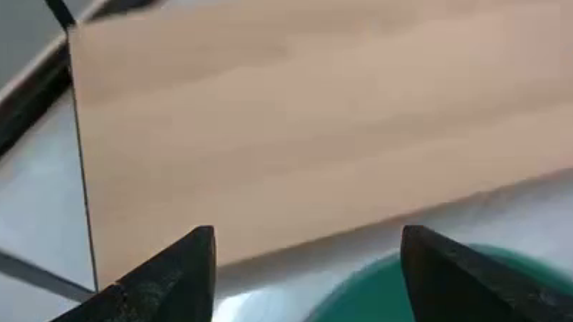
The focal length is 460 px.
the point at (29, 191) z distance from camera	31.2cm
the point at (284, 235) z distance from camera	24.6cm
the point at (0, 33) z distance from camera	148.6cm
